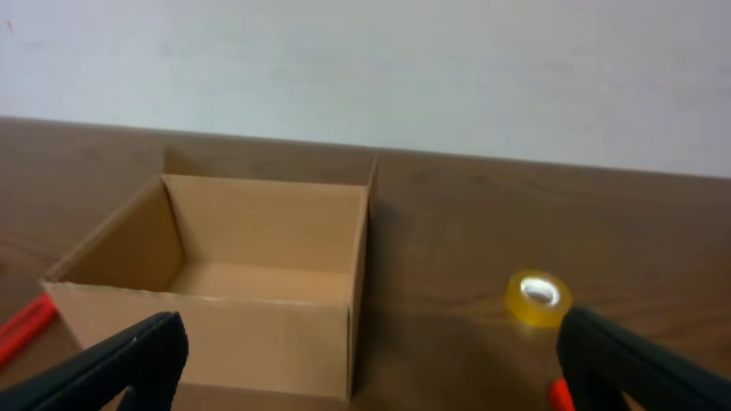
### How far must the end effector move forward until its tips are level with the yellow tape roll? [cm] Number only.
21.0

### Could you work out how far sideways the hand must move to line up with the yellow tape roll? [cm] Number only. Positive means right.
+16.3

